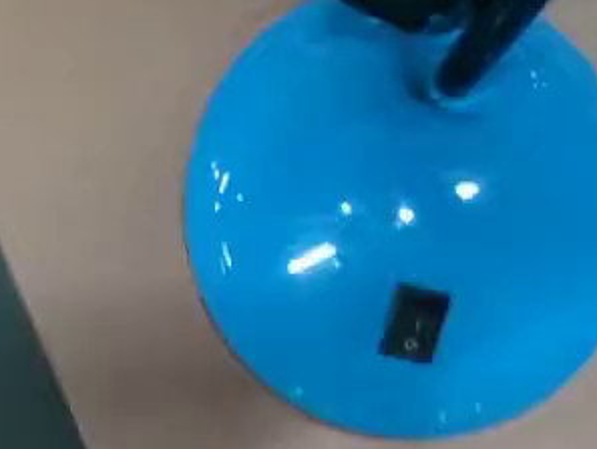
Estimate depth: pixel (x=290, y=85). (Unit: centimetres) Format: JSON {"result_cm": 23.4}
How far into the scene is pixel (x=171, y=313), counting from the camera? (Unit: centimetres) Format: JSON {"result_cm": 23.4}
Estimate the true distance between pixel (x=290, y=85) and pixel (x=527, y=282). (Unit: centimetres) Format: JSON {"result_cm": 9.2}
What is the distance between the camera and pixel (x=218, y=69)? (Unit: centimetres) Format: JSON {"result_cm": 24.5}
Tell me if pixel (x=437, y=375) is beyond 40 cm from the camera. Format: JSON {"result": false}
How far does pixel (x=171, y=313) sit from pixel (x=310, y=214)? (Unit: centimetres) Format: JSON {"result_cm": 5.1}
